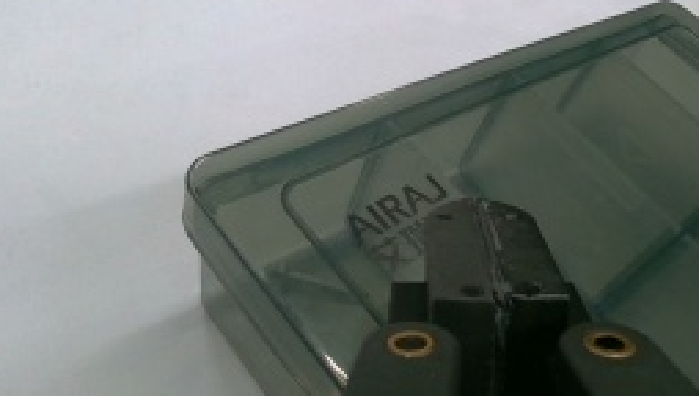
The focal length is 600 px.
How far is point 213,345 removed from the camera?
0.142 metres

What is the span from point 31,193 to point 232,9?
0.341 feet

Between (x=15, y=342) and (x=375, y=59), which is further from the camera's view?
(x=375, y=59)

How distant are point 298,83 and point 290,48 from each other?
1.9 centimetres

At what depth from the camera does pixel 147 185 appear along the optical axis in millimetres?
168

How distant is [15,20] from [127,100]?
0.150ft

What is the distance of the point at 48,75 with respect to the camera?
0.611ft

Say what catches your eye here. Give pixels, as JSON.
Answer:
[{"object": "lid", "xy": [601, 177]}]

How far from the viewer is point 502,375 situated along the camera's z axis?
0.260 feet

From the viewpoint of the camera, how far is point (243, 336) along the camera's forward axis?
13.9 centimetres

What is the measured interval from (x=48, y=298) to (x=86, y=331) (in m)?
0.012

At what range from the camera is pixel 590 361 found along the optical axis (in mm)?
66

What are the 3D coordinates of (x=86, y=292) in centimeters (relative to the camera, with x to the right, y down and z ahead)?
(-6.0, 2.2, 14.4)

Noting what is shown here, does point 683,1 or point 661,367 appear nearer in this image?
point 661,367

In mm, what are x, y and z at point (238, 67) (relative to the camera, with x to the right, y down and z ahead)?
(-37, -43, 209)

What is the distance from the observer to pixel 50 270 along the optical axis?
146mm

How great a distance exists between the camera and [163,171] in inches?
6.80

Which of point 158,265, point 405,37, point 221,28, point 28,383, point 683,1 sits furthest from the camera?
point 683,1
